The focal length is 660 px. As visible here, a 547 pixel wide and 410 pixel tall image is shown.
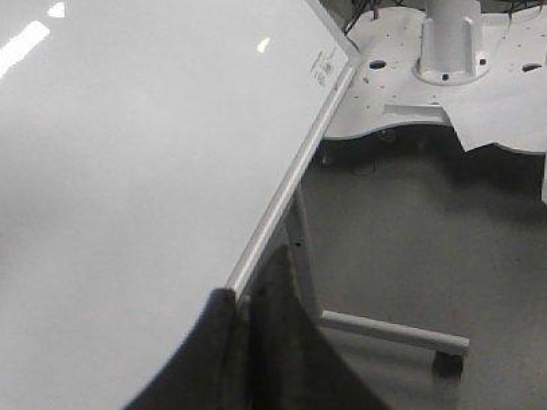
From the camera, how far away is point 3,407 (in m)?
0.410

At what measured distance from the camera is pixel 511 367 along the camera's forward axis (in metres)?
1.309

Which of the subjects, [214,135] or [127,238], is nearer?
[127,238]

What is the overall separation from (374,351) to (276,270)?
1.316 meters

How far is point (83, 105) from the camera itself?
1.618 feet

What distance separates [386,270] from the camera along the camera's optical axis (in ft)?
5.089

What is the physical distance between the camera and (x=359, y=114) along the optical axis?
1.816 m

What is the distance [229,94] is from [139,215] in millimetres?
160

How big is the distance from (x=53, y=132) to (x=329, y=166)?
145.0cm

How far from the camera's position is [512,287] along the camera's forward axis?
145.3cm

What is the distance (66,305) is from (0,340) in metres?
0.048

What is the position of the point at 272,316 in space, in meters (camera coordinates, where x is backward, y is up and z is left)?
(-0.107, -0.018, 0.000)

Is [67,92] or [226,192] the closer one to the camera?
[67,92]

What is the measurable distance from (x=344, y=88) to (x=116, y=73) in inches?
12.80

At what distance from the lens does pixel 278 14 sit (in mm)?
682

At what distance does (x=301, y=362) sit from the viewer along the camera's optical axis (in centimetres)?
9.3

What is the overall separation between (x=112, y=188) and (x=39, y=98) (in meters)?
0.083

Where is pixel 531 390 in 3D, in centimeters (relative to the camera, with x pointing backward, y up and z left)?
(-126.6, -34.5, -48.1)

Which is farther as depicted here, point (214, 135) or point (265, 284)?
point (214, 135)

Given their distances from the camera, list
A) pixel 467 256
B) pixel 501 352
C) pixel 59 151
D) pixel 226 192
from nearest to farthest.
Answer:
pixel 59 151 < pixel 226 192 < pixel 501 352 < pixel 467 256

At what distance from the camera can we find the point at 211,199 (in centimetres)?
55.8

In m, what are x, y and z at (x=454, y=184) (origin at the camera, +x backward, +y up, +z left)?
(-1.731, 0.053, -0.471)

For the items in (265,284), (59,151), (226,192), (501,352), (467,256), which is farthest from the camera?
(467,256)
